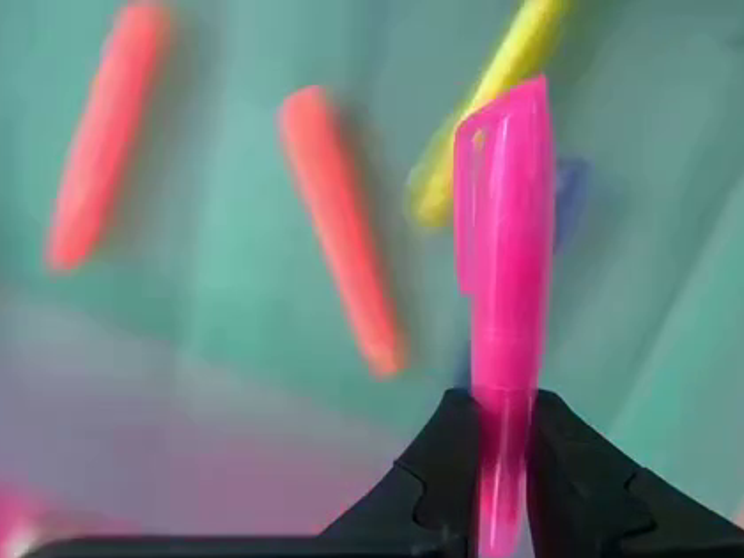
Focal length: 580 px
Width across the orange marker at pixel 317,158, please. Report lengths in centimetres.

1.5 cm

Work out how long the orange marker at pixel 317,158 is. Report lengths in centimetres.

8.8 cm

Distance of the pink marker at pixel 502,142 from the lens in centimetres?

8.3 cm

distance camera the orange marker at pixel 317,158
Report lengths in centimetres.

16.1 cm

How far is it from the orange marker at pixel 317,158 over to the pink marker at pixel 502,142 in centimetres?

9.3 cm

